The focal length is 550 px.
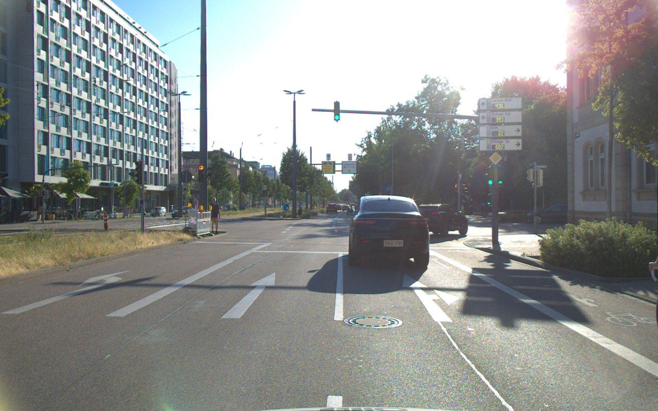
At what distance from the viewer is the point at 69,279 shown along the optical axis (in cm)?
1089

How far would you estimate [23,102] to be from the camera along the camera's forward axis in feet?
219

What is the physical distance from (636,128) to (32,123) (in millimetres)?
69917

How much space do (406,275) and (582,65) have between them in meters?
8.10

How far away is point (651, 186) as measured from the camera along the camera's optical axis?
64.9 ft

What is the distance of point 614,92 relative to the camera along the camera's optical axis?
13.6 meters

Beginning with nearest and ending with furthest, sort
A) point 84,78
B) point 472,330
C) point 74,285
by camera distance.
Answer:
1. point 472,330
2. point 74,285
3. point 84,78

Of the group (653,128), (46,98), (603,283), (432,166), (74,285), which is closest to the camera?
(74,285)

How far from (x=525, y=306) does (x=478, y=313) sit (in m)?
1.03

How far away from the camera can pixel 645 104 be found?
12.4 meters

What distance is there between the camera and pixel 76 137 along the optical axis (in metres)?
77.0

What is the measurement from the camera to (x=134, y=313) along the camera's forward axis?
7638 mm

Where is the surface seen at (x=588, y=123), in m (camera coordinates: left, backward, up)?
(-10.98, -23.92, 3.24)

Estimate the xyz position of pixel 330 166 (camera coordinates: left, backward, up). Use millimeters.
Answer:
(492, -77233, 4766)

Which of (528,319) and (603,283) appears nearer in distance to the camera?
(528,319)

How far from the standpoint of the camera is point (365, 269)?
13.0 meters

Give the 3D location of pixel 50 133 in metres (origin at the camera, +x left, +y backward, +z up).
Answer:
(35.98, -70.10, 8.33)

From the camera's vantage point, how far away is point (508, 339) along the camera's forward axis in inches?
257

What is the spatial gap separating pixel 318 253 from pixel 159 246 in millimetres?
5343

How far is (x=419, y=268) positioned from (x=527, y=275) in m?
2.48

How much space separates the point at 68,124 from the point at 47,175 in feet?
28.1

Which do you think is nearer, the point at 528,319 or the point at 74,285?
the point at 528,319

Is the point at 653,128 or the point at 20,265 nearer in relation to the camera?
the point at 20,265
